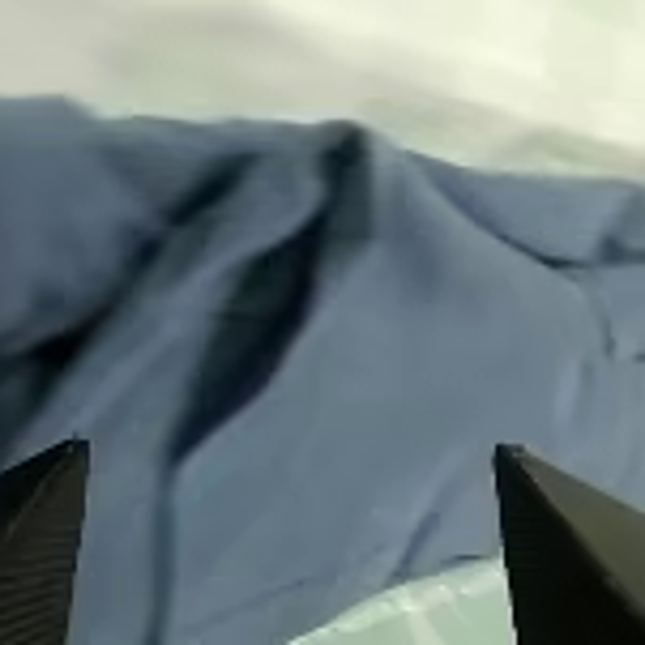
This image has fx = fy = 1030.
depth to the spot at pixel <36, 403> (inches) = 9.5
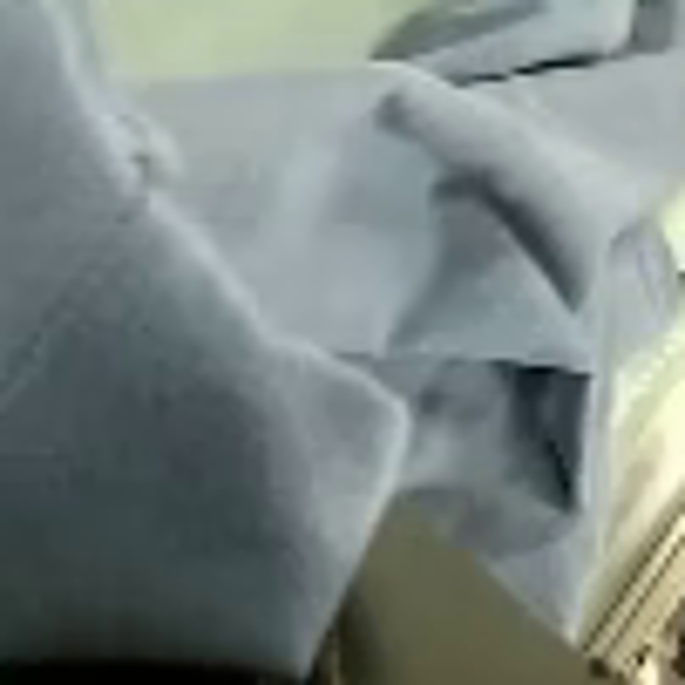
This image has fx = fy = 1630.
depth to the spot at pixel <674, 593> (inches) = 24.0
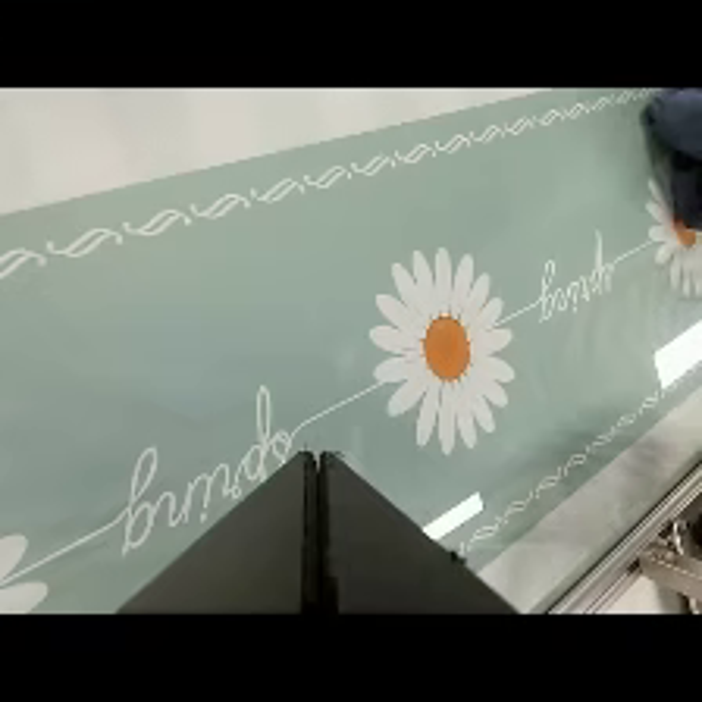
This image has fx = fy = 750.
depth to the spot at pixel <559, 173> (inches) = 20.4
